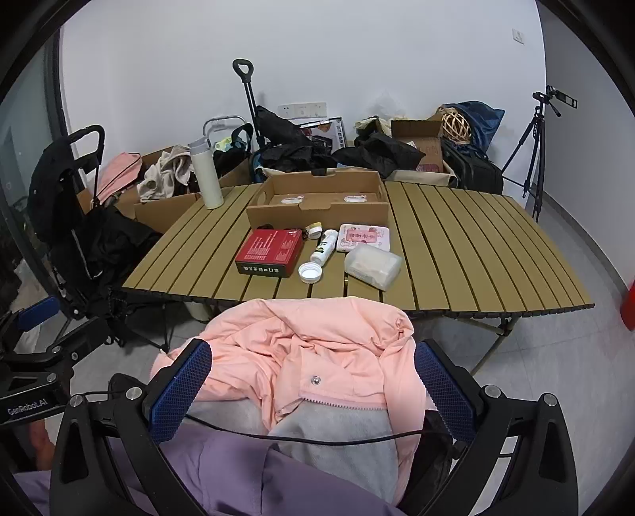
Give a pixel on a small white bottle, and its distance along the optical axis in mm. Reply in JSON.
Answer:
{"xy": [326, 246], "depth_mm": 453}

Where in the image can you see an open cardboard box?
(321, 200)

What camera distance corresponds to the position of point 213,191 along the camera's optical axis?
66.6cm

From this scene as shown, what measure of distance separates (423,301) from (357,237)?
0.615 ft

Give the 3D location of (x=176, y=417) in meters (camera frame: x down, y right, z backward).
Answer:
(0.056, -0.052, -0.070)

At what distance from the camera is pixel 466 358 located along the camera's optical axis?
29.06 inches

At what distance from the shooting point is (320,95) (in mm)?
1012

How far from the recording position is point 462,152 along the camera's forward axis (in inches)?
34.68

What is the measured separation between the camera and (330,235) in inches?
19.31

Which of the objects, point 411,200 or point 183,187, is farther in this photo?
point 183,187

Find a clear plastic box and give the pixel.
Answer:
(373, 264)

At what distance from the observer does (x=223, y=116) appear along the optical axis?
1110 millimetres

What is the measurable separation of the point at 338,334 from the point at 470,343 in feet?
2.576

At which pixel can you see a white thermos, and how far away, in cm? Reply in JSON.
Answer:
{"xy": [205, 174], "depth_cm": 62.5}

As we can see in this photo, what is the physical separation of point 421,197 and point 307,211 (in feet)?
1.197

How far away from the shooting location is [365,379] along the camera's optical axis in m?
0.261

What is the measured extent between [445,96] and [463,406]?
4.481ft

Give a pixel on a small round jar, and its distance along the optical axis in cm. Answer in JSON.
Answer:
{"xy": [313, 230], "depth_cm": 50.0}

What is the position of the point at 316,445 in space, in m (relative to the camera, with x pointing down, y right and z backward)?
(0.185, 0.004, -0.208)

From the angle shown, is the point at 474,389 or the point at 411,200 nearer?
the point at 474,389

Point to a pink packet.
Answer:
(363, 237)

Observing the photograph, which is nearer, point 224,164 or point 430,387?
point 430,387

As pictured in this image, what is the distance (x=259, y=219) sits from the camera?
53.7 centimetres
